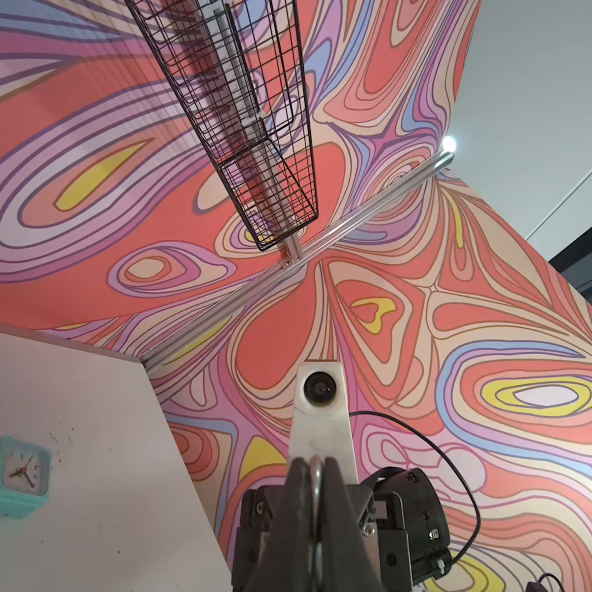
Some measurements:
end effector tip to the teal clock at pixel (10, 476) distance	413 millimetres
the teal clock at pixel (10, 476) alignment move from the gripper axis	305 millimetres to the left, then 223 millimetres down
